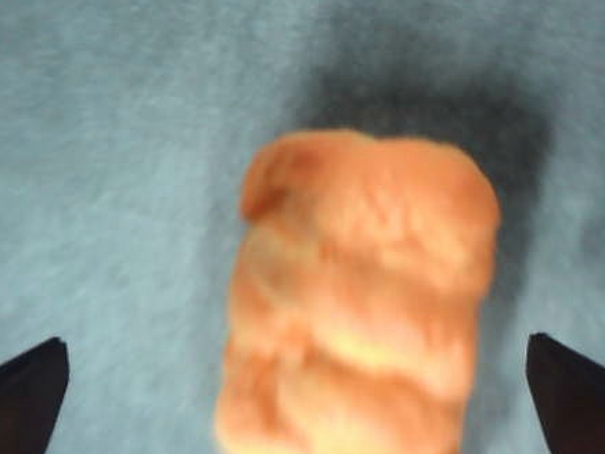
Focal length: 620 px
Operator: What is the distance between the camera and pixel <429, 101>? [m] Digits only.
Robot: 0.150
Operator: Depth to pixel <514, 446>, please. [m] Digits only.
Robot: 0.159
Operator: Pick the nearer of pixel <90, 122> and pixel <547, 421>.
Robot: pixel <547, 421>
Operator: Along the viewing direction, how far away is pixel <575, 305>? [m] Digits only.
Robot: 0.150
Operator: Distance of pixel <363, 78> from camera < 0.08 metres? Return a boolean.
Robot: false
